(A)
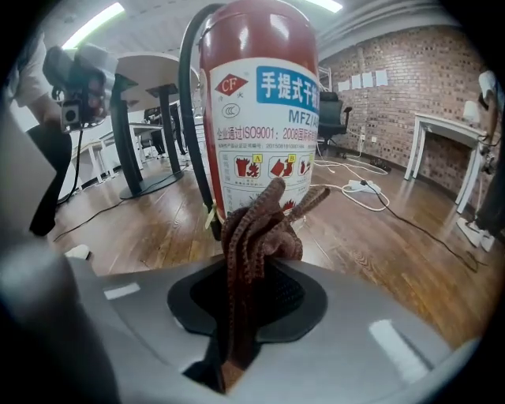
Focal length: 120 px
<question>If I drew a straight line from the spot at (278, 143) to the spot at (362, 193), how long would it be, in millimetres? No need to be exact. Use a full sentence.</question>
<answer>As the crow flies, the spot at (278, 143) to the spot at (362, 193) is 647 mm.</answer>
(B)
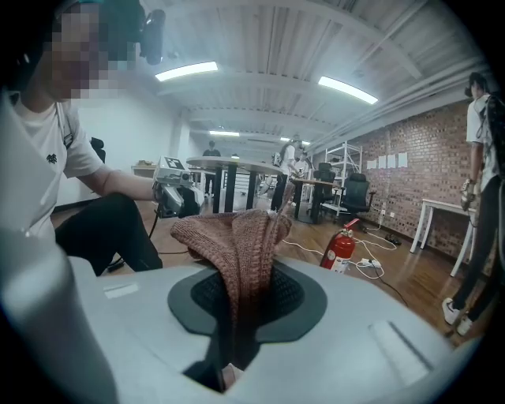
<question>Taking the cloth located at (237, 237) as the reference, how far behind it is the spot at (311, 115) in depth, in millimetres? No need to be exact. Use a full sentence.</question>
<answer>In this image, the spot at (311, 115) is behind the cloth located at (237, 237) by roughly 2760 mm.</answer>
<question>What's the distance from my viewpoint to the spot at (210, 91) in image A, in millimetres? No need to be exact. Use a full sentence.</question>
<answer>Looking through the camera, the spot at (210, 91) in image A is about 77 mm away.</answer>
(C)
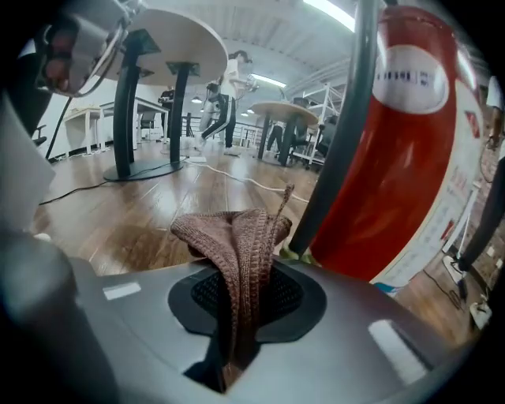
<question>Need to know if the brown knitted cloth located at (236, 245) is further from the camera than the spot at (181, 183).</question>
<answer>no</answer>
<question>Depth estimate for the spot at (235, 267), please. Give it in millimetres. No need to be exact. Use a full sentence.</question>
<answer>In this image, the depth of the spot at (235, 267) is roughly 81 mm.</answer>
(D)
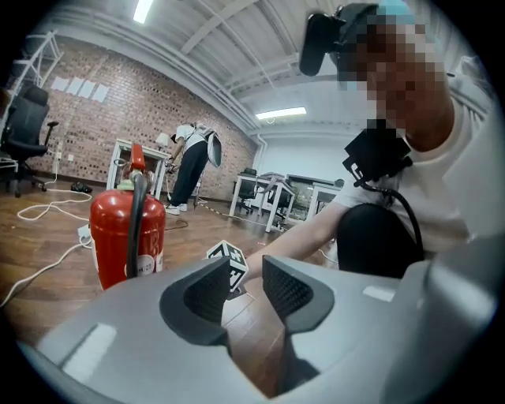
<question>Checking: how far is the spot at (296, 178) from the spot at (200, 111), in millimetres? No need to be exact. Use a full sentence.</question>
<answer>From the spot at (296, 178) to the spot at (200, 111) it is 2868 mm.</answer>
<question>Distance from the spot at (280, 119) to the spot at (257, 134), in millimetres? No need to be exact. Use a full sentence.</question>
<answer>The actual distance between the spot at (257, 134) and the spot at (280, 119) is close to 760 mm.</answer>
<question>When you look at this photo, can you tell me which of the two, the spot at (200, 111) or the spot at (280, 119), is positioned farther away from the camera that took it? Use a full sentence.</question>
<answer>Ranking the spot at (200, 111) and the spot at (280, 119) by depth, the farther comes out as the spot at (280, 119).</answer>
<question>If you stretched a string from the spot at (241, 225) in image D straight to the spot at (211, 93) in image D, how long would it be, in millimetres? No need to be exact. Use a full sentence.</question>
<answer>The direct distance between the spot at (241, 225) in image D and the spot at (211, 93) in image D works out to 2702 mm.</answer>
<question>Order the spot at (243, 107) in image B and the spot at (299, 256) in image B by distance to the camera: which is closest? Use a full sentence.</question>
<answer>Checking the spot at (243, 107) in image B against the spot at (299, 256) in image B, the one with less depth is the spot at (299, 256) in image B.</answer>
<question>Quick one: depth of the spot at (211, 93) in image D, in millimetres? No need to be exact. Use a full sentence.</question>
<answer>The camera is separated from the spot at (211, 93) in image D by 1926 mm.</answer>
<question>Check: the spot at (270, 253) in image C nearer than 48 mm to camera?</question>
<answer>no</answer>
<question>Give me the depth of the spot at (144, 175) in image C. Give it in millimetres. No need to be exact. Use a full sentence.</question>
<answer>The spot at (144, 175) in image C sits 481 mm from the camera.</answer>
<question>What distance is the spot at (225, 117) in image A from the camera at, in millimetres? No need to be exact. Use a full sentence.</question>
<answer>The image puts the spot at (225, 117) in image A at a depth of 82 mm.</answer>
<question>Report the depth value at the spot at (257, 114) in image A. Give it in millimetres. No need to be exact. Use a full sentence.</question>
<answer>Seen from the camera, the spot at (257, 114) in image A lies at a depth of 77 mm.</answer>
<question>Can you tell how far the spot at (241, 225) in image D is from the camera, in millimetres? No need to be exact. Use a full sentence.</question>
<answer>The spot at (241, 225) in image D lies at roughly 1477 mm from the camera.</answer>
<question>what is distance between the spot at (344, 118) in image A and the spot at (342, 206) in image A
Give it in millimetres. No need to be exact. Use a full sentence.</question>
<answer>The vector from the spot at (344, 118) in image A to the spot at (342, 206) in image A has a length of 2225 mm.</answer>
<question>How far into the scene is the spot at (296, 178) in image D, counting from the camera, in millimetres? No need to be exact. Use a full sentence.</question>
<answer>The distance between the lens and the spot at (296, 178) in image D is 3174 mm.</answer>
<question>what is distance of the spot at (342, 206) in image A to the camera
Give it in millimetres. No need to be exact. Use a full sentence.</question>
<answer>From where the picture was taken, the spot at (342, 206) in image A is about 402 mm away.</answer>
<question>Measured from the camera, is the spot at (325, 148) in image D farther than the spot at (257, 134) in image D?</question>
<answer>no</answer>
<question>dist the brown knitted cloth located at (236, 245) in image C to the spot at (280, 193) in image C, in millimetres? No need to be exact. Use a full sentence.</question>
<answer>The segment joining the brown knitted cloth located at (236, 245) in image C and the spot at (280, 193) in image C has a length of 557 mm.</answer>
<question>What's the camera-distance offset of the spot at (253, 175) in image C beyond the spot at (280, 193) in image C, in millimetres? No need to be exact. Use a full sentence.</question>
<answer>The depth gap between the spot at (280, 193) in image C and the farther spot at (253, 175) in image C is 189 mm.</answer>
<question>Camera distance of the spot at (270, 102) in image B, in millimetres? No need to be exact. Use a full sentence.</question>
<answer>The spot at (270, 102) in image B appears at a camera distance of 2634 mm.</answer>
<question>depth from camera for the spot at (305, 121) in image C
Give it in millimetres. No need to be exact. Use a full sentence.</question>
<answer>The z-distance from the camera to the spot at (305, 121) in image C is 1335 mm.</answer>
